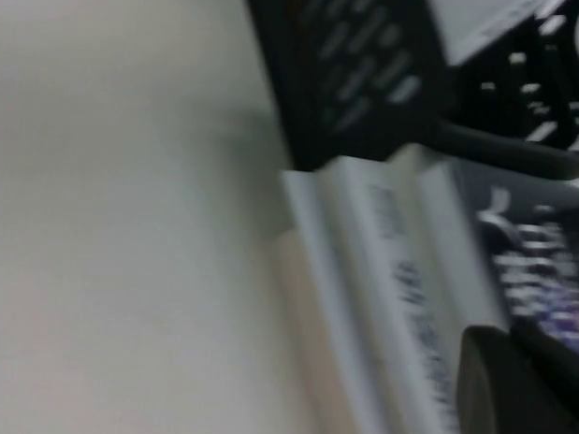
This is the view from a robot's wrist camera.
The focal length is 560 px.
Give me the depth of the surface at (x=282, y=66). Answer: 31.7 centimeters.
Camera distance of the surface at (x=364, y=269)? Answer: 23.1 centimeters.
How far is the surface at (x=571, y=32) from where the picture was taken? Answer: 43.3 centimeters.
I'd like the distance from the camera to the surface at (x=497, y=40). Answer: 23.6 centimeters.
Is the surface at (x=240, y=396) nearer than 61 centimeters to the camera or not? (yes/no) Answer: Yes.
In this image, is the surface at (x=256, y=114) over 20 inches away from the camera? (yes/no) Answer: No.
